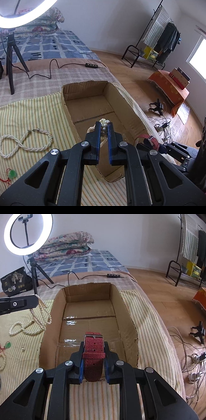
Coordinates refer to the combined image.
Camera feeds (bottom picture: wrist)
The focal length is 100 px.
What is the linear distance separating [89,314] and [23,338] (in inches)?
8.87

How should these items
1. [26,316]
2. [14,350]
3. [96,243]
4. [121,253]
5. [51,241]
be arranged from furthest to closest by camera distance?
1. [121,253]
2. [96,243]
3. [51,241]
4. [26,316]
5. [14,350]

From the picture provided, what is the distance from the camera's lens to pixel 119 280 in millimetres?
446

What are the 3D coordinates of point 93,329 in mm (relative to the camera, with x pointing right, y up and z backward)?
(-25, -33, -248)

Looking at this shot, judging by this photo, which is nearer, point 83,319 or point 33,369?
point 33,369

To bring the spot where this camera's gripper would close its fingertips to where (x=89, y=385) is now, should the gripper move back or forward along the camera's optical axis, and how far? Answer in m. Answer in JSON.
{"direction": "forward", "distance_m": 0.029}

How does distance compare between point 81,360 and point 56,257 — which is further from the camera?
point 56,257

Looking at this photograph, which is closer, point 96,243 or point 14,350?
point 14,350

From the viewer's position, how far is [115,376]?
66mm

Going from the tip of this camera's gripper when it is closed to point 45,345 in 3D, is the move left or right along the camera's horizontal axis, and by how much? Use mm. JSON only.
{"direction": "left", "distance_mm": 99}

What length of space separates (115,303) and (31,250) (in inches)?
16.28

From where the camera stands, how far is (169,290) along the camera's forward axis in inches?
42.49

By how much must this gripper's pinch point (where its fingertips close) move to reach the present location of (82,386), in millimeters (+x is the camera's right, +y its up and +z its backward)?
(-27, -100, -26)

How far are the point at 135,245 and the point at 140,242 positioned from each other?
13.4 cm

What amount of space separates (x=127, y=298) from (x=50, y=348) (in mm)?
291

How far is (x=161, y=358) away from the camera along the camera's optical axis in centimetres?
19.4

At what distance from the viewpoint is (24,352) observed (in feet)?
0.626

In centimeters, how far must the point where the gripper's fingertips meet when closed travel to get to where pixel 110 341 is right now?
10.0

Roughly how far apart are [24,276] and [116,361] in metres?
0.581

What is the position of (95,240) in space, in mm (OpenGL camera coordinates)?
(-90, 1181, -1176)

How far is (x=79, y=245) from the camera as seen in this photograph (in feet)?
2.742

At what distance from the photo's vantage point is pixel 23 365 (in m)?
0.165

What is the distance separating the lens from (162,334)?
0.241 meters

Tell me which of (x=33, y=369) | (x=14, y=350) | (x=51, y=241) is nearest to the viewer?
(x=33, y=369)

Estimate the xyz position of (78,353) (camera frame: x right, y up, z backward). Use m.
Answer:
(-0.024, -0.036, -0.090)

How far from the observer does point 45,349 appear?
154 millimetres

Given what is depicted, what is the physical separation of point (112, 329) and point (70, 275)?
428mm
